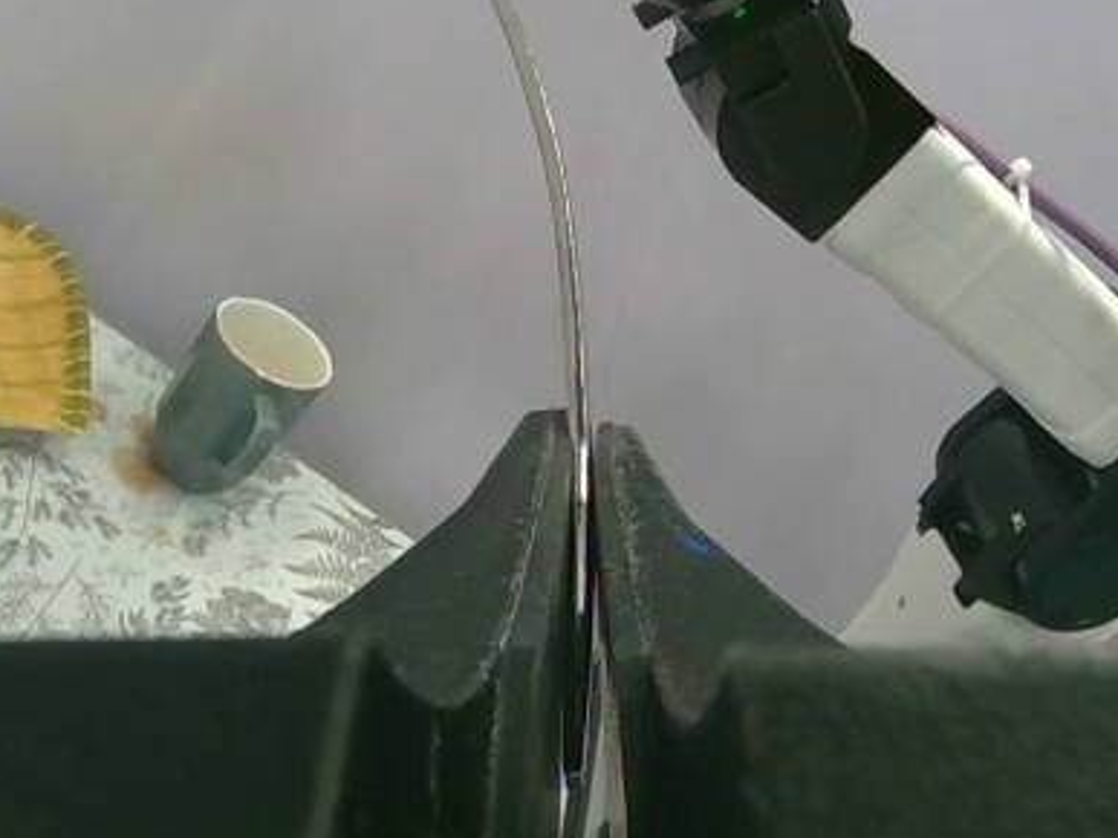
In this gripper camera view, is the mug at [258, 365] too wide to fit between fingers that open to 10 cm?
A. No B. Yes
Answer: A
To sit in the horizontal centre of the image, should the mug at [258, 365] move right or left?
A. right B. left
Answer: A
